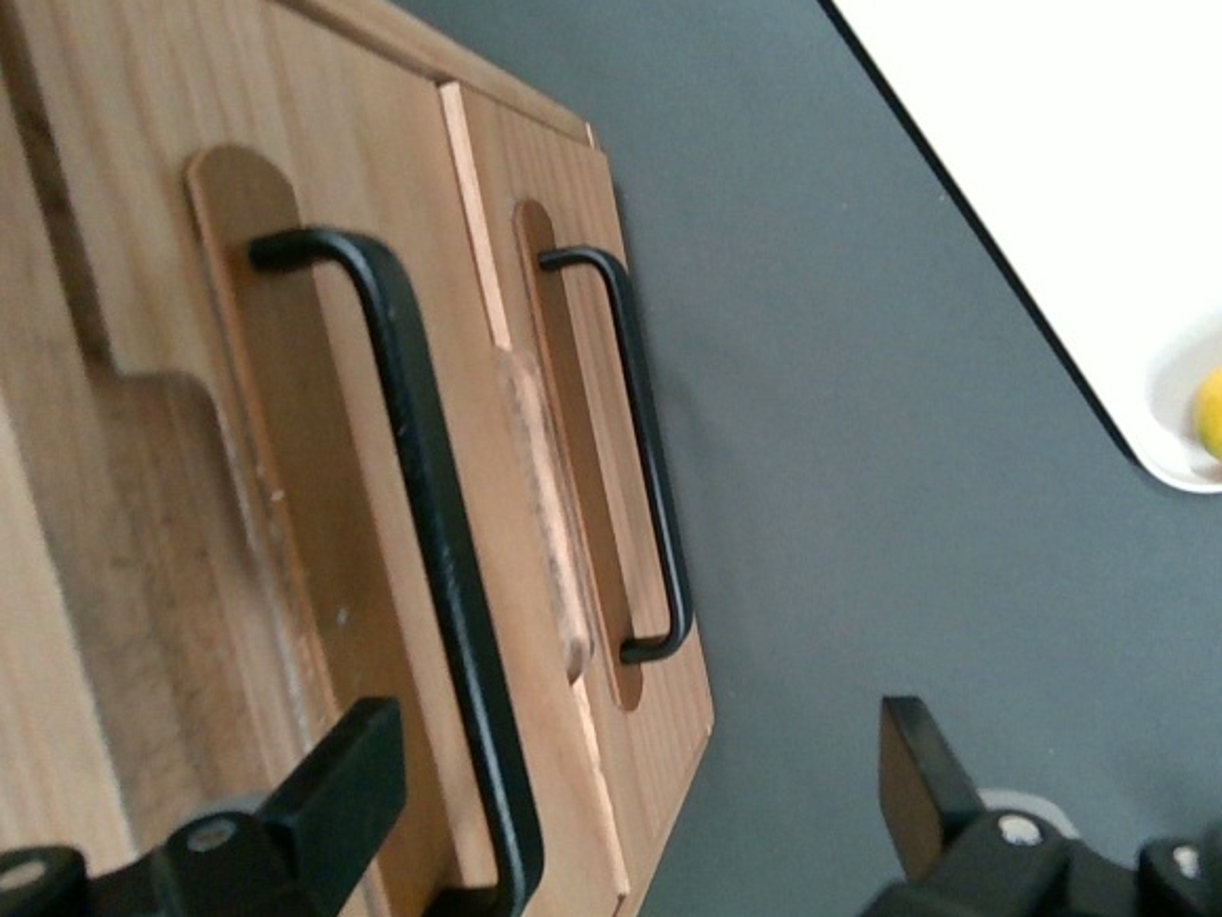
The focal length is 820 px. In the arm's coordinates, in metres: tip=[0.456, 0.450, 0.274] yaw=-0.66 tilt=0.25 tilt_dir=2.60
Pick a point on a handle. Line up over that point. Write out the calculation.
Handle: at (513, 816)
Going straight down, the gripper lands at: (804, 445)
Offset right in the image ≈ -0.036 m
Offset up in the image ≈ -0.039 m
Image right, in the arm's axes = (cos(yaw), sin(yaw)) = (cos(-0.66), sin(-0.66)) = (0.790, -0.613)
Image up, in the arm's axes = (-sin(yaw), cos(yaw)) = (0.613, 0.790)
Move = offset right × image right + offset up × image up = -0.036 × (0.790, -0.613) + (-0.039) × (0.613, 0.790) = (-0.052, -0.009) m
Target = tip + move = (0.456, 0.450) + (-0.052, -0.009) = (0.404, 0.441) m
Distance to move = √((-0.052)² + (-0.009)²) = 0.053 m
Lined up before moving (within 0.02 m)? 0.053 ≥ 0.02, so no
